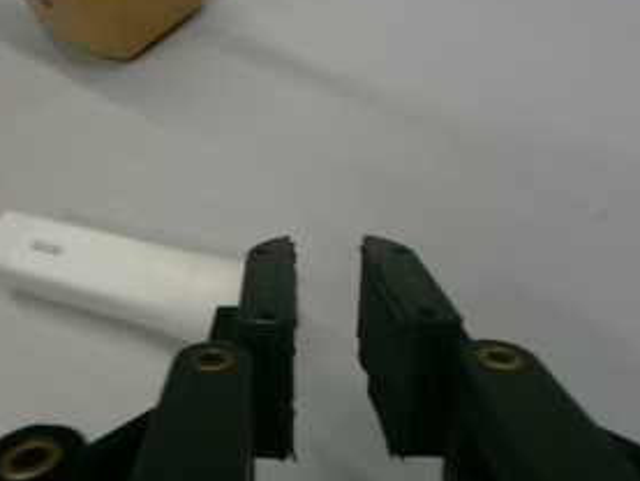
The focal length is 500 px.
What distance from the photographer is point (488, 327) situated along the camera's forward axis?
0.454ft

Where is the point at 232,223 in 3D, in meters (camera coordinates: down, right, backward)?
(-0.006, -0.029, -0.161)

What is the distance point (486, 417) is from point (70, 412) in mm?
115

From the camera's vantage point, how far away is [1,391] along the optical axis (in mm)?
135

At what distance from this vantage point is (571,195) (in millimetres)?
159

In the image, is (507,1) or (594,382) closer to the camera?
(594,382)

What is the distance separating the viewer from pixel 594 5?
0.665 ft

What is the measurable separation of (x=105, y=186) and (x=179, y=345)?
0.224 ft

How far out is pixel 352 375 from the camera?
0.438 feet

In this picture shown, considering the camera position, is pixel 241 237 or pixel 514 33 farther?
pixel 514 33

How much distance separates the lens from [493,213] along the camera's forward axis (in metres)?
0.157

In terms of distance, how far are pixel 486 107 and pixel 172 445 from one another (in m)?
0.162

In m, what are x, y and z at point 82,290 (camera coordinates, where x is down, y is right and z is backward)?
(0.013, -0.065, -0.132)

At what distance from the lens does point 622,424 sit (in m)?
0.124

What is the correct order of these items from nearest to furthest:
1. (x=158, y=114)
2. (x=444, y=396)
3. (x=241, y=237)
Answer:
(x=444, y=396)
(x=241, y=237)
(x=158, y=114)

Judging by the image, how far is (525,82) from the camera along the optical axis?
0.604 feet

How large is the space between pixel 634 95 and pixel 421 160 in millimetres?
77
